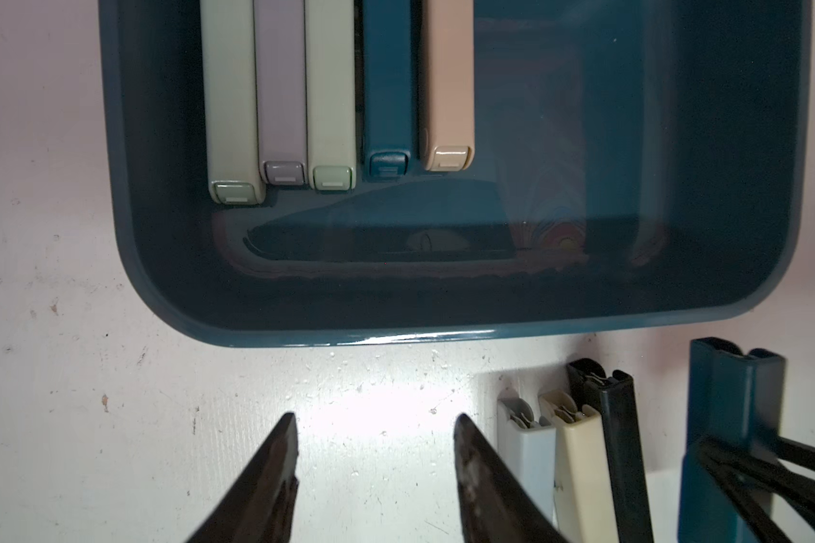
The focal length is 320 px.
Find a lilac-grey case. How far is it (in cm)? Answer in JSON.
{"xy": [281, 67], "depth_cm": 18.1}
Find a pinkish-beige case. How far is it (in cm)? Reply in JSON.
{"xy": [449, 67], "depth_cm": 18.8}
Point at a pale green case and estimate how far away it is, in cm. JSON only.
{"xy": [232, 92], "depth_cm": 17.9}
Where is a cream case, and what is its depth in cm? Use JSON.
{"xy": [578, 455], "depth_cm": 20.9}
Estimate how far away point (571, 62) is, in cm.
22.8
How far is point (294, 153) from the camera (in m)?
0.18
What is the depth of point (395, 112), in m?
0.19
